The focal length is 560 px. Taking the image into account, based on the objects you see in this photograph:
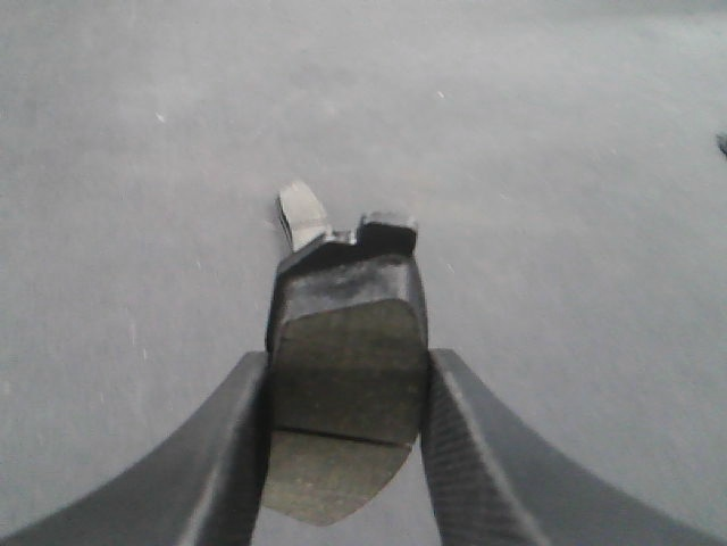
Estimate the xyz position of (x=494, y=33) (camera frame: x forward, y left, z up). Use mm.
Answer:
(677, -177, 259)

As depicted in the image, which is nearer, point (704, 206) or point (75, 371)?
point (75, 371)

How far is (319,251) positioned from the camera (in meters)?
0.119

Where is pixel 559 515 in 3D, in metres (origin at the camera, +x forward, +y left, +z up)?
(0.067, -0.025, -0.032)

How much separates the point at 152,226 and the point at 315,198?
0.127 meters

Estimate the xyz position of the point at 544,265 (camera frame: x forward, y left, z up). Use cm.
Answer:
(45.2, -15.8, -1.3)

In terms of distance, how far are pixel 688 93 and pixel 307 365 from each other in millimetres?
684

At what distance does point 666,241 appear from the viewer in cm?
48.5

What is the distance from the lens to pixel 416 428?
0.408 feet

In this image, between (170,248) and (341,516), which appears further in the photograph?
(170,248)

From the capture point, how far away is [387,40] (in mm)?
639

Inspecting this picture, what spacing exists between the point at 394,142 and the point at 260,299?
0.696 feet

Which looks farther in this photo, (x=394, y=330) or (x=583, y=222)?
(x=583, y=222)

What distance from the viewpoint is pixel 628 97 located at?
2.036ft

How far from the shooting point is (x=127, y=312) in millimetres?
384

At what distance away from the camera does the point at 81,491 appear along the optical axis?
315 millimetres

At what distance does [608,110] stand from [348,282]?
577mm

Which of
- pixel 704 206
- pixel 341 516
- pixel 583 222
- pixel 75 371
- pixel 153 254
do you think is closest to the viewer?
pixel 341 516

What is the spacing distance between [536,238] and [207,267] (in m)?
0.268

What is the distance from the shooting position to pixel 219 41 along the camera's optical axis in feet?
1.961

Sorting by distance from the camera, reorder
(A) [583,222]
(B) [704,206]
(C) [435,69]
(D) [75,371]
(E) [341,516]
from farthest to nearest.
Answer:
(C) [435,69] > (B) [704,206] > (A) [583,222] > (D) [75,371] > (E) [341,516]

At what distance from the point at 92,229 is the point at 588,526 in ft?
1.381

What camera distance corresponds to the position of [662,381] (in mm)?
399
